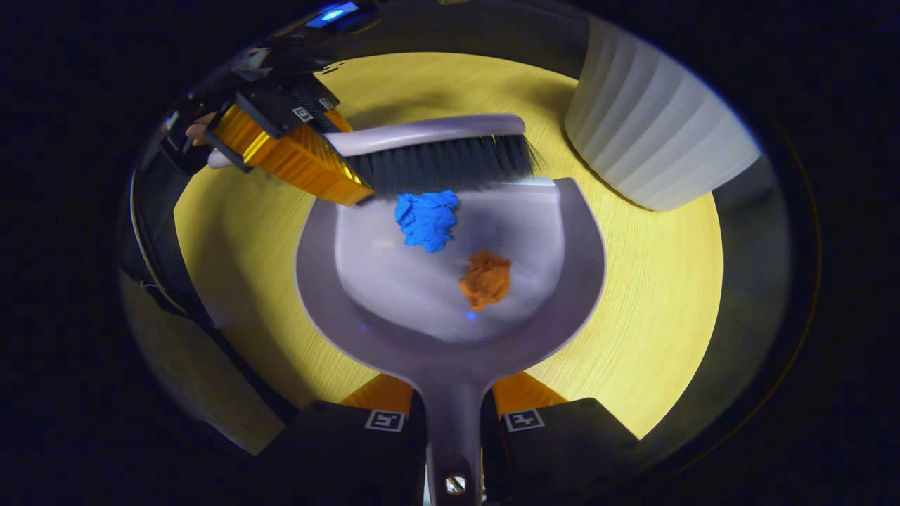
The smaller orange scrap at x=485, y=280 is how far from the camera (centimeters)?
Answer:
15.4 cm
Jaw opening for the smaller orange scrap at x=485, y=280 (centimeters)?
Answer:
3.3 cm
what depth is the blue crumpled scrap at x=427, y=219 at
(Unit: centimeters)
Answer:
16.3 cm
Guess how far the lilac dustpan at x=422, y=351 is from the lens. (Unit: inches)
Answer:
5.2 in
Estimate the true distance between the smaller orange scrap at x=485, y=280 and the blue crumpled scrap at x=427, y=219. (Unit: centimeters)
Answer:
6.6 cm
